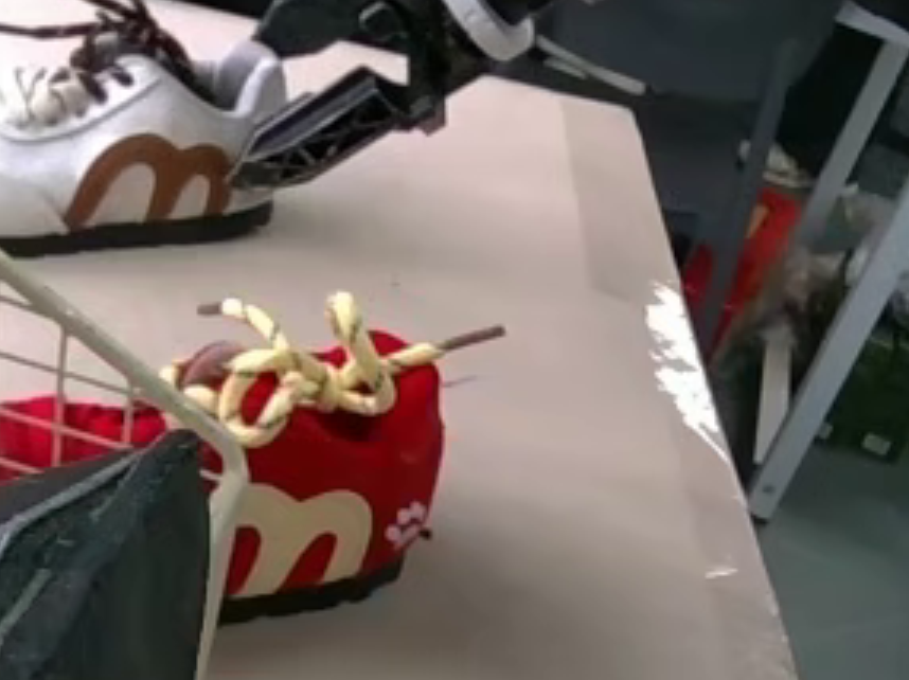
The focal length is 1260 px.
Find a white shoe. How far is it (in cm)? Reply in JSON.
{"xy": [100, 150], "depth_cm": 42.2}
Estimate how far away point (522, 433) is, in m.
0.444
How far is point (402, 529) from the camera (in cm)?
34.3
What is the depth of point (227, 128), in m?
0.444
